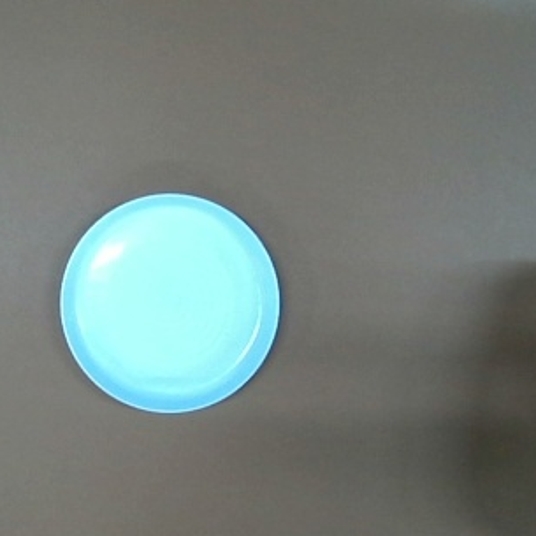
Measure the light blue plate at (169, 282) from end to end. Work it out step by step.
True size ≈ 18.6 cm
Edge pixels: (170, 194), (170, 412)
Apparent size = 412 - 194 = 218 px
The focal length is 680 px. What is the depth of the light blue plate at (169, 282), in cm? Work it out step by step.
Depth = focal length * true size / apparent size = 680 * 18.6 / 218 = 58.0 cm
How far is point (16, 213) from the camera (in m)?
0.590
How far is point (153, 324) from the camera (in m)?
0.592
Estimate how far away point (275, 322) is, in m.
0.582
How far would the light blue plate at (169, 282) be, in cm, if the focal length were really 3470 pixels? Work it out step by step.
Depth = focal length * true size / apparent size = 3470 * 18.6 / 218 = 296.1 cm
